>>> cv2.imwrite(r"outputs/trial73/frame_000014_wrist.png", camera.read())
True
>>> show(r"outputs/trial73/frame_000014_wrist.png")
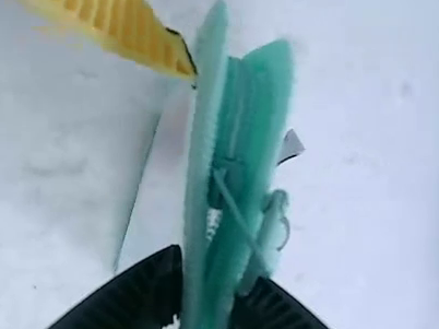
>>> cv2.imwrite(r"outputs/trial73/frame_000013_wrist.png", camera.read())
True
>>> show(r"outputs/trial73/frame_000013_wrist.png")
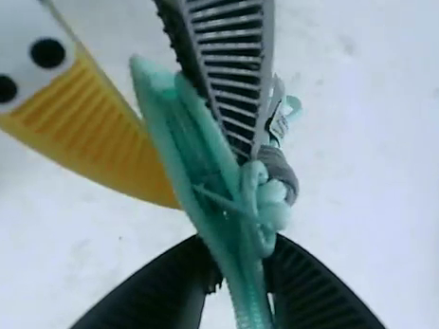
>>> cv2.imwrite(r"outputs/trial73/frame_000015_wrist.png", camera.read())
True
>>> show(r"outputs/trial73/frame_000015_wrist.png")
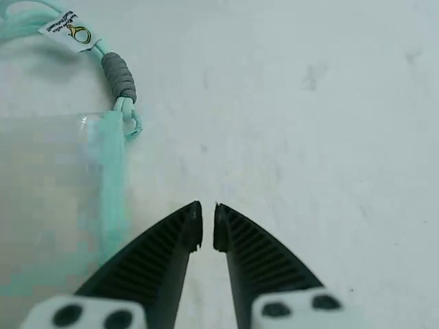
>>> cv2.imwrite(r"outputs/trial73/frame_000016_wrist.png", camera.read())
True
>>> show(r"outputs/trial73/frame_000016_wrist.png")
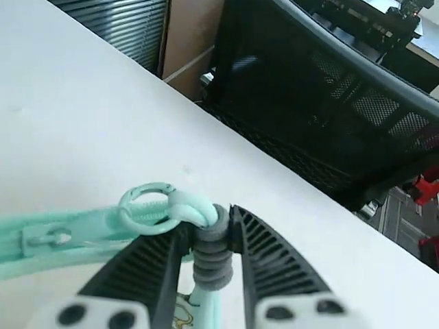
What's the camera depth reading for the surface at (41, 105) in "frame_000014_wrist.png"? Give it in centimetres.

26.8

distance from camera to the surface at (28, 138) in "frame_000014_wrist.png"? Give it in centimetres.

26.8

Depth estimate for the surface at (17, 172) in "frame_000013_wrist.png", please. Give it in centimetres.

25.2

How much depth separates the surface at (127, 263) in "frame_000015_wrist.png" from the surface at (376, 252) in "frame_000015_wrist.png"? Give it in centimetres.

11.5

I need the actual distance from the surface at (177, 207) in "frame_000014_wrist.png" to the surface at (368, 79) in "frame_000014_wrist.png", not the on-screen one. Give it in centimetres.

17.6

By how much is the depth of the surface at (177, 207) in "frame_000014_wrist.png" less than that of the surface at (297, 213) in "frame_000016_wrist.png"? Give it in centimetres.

15.4

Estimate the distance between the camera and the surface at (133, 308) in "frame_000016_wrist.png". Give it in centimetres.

7.7

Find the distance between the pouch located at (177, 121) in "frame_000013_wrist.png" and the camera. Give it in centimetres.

12.1

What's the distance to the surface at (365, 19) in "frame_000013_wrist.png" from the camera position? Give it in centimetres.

32.3

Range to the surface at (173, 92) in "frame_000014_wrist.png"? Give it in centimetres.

29.8

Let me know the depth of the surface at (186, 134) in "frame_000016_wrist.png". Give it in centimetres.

48.7

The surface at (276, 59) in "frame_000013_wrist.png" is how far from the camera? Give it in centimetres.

30.0

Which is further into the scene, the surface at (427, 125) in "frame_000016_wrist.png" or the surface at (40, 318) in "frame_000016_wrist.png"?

surface at (427, 125) in "frame_000016_wrist.png"

